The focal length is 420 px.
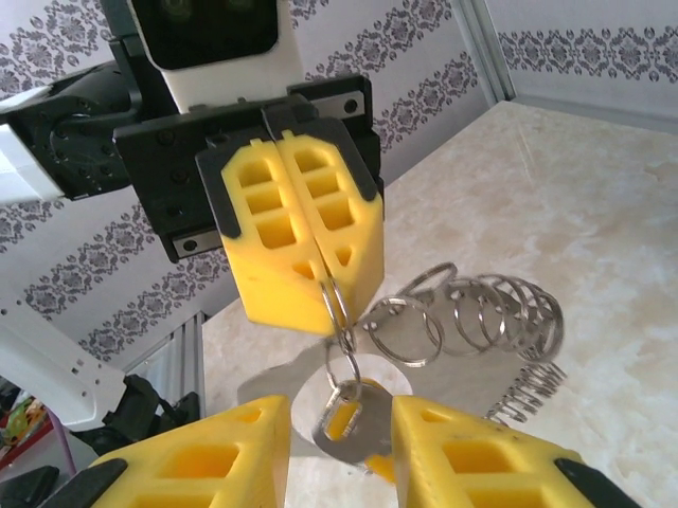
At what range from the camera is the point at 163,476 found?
6.2 centimetres

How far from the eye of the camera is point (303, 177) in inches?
5.18

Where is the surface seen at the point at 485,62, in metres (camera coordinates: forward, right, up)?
(0.766, 0.271, 0.362)

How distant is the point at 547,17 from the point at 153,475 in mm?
751

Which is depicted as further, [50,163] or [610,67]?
[610,67]

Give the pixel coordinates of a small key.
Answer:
[355,429]

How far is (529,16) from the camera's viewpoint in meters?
0.639

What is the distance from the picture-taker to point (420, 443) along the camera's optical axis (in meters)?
0.069

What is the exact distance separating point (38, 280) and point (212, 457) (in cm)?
81.3

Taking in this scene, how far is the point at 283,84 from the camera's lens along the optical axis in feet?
0.537

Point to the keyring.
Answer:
(482,318)

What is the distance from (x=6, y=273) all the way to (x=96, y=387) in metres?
0.397

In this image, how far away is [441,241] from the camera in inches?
23.11

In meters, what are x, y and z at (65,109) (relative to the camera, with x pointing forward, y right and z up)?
(0.217, -0.144, 0.078)

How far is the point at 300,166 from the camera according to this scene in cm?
13.9

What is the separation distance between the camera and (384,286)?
58.7 cm

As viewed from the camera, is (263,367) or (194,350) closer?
(263,367)

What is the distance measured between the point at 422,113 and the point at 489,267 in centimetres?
40.6

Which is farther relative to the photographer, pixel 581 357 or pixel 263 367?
pixel 263 367
